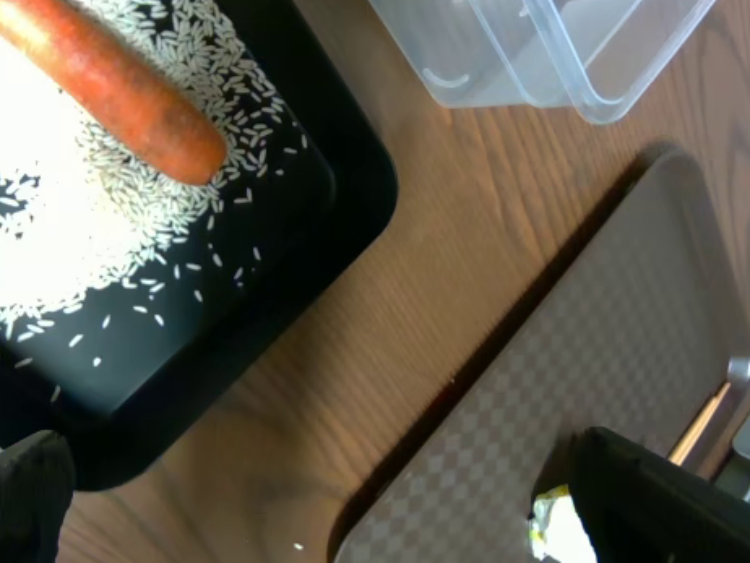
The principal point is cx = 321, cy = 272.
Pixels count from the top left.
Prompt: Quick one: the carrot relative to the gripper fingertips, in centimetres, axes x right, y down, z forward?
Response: (-6.6, -9.5, 9.4)

